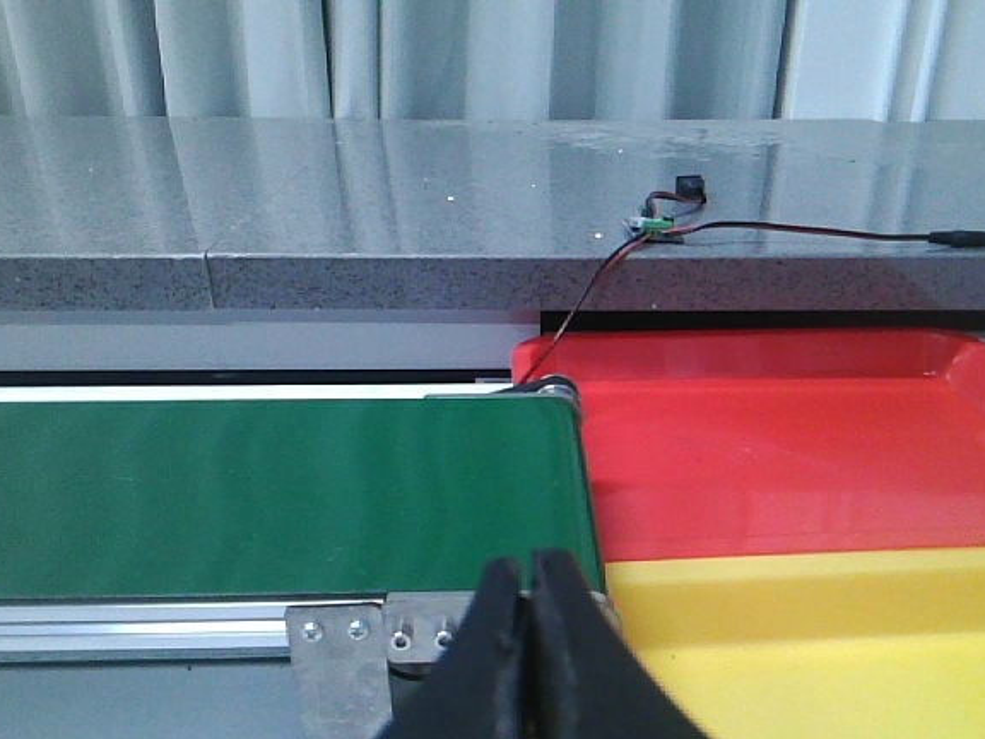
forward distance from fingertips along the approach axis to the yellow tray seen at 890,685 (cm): 18.2
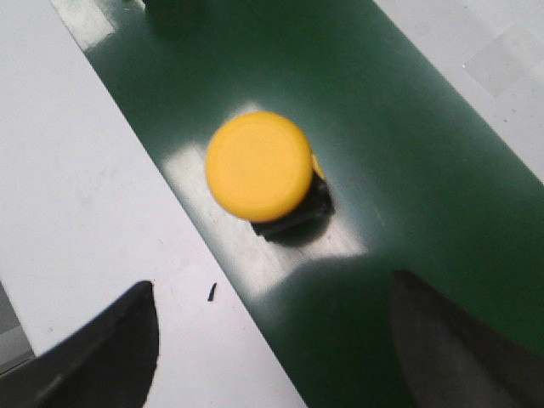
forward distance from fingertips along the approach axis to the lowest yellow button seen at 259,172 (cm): 1.1
